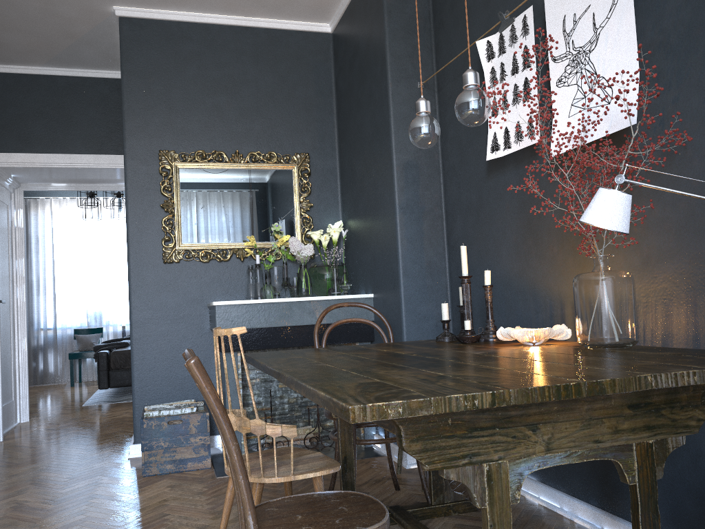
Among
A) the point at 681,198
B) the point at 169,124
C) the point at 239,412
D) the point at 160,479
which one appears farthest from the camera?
the point at 169,124

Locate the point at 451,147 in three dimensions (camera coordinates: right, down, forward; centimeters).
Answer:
(56, -71, 341)

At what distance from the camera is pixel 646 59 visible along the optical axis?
2.02 meters

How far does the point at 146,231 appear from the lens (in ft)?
13.5

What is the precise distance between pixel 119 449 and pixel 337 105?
2.90 meters

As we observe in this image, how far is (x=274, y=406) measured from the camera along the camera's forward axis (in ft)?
13.8

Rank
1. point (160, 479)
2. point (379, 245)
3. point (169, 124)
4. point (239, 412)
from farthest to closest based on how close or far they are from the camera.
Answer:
point (169, 124)
point (379, 245)
point (160, 479)
point (239, 412)

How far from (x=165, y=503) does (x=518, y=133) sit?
2.36 metres

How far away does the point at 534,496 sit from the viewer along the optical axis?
2692 millimetres

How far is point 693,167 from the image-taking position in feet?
6.09

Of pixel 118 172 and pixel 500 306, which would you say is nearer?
pixel 500 306

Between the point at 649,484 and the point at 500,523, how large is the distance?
1.30 feet

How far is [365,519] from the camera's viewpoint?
4.68ft

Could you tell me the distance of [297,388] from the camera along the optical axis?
1.48m

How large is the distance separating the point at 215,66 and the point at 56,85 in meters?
1.67

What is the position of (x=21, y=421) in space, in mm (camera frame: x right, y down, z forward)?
(-3048, 1353, 5625)

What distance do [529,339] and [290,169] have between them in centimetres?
273

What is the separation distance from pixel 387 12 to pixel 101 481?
3106mm

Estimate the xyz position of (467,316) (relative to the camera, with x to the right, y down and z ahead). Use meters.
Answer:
(0.49, 0.18, 2.59)

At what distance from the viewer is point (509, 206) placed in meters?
2.86

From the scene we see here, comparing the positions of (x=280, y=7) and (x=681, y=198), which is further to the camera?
(x=280, y=7)

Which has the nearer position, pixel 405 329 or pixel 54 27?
pixel 405 329

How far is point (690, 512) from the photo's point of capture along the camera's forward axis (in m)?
1.92
